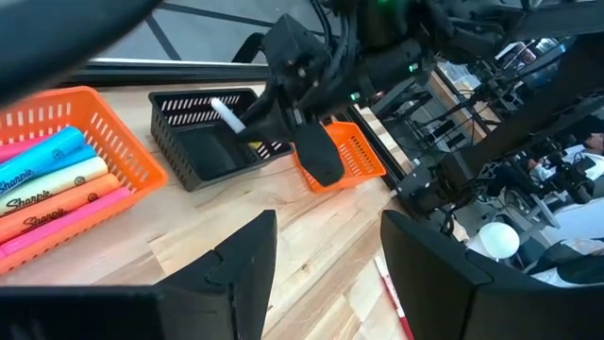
1. The spot at (461, 75) — depth?
A) 285.9 centimeters
B) 195.3 centimeters
B
2. Farther one, the basket near (204, 146) or the spot at (18, 221)?
A) the basket near (204, 146)
B) the spot at (18, 221)
A
3. Need depth of the spot at (279, 234) from the camera.
A) 61.1 centimeters
B) 38.7 centimeters
B
4. How much further from the lens than the spot at (322, 225) is the spot at (410, 144)?
A) 376.1 centimeters
B) 229.0 centimeters
C) 617.5 centimeters
B
